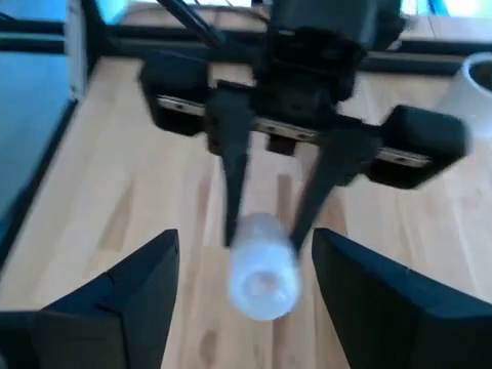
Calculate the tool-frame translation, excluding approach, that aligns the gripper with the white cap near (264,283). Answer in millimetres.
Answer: Right by 10 mm; down by 39 mm
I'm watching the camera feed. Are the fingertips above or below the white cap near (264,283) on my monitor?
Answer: Above
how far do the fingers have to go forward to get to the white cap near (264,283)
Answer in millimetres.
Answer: Roughly 31 mm
